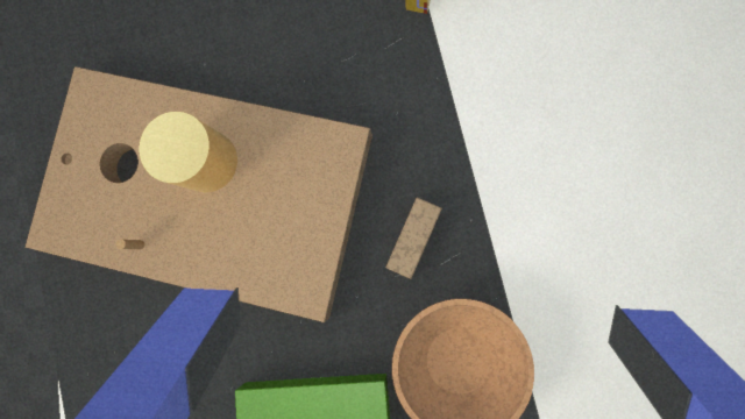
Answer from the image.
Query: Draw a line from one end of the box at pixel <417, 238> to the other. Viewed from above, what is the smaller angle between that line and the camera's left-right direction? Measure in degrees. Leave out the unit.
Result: 66
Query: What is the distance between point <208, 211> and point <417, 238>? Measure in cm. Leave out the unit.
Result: 14
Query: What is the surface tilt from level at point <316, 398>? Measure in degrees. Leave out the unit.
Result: 0
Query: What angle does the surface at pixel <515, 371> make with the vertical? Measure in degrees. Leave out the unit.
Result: 34
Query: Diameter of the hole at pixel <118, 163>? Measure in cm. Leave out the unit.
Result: 3
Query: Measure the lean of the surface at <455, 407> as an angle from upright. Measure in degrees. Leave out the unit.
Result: 41
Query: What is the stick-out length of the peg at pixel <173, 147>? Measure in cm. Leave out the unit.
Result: 5
